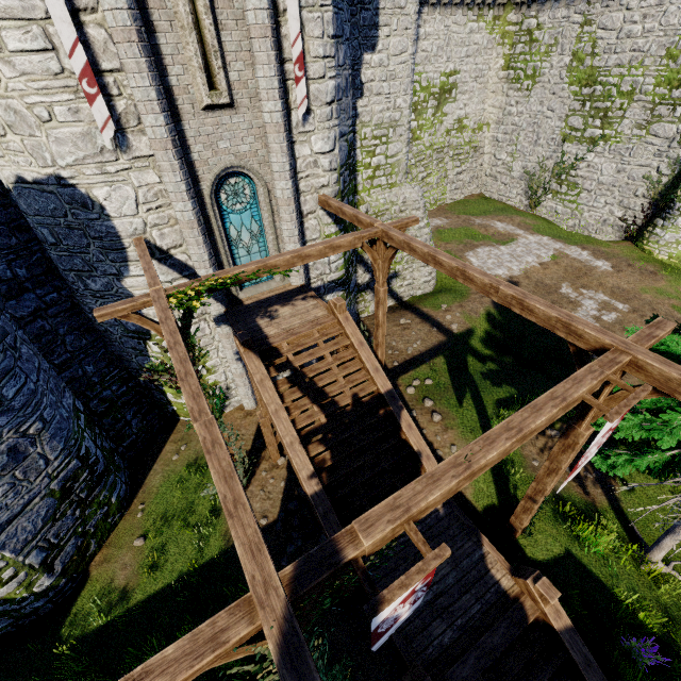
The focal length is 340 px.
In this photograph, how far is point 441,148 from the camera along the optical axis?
27.0 m

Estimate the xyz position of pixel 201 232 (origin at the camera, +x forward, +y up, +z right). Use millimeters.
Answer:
(9641, 3058, -3932)

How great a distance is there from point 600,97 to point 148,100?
2704cm

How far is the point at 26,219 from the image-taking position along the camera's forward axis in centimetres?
1046

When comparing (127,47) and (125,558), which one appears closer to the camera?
(127,47)

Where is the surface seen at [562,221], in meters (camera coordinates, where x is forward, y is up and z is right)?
(26.30, 9.16, 17.13)

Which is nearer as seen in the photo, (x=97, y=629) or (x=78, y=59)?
(x=78, y=59)

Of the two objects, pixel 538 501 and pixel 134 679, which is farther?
pixel 538 501

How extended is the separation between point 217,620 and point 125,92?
10121 millimetres

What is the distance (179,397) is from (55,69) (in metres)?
10.1

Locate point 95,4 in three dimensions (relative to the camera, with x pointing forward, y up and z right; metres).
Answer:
(6.84, 6.74, -4.93)

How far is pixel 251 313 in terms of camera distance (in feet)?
36.4

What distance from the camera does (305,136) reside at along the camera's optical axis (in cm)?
1028

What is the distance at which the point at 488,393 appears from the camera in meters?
13.2

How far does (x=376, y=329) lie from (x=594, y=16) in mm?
25423

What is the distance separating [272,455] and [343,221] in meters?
9.03

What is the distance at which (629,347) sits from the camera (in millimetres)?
5035

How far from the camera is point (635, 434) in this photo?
6.48 metres

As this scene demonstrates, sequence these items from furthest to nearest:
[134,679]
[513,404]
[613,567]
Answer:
[513,404] > [613,567] > [134,679]

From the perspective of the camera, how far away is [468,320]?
57.2 ft

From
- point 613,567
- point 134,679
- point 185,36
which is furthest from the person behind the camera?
point 613,567

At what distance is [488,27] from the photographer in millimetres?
24016

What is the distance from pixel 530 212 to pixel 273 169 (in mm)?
25977
